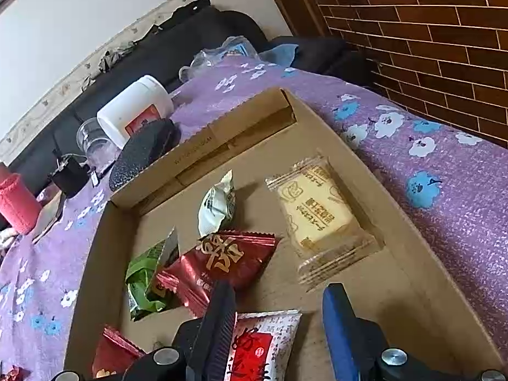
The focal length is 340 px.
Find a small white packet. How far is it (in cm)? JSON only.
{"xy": [218, 202], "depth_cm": 23.5}
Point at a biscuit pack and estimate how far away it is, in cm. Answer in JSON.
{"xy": [319, 210], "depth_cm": 19.5}
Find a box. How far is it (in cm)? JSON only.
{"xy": [391, 242], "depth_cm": 16.0}
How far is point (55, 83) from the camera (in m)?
1.364
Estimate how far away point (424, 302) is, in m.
0.136
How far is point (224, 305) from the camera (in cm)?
10.7
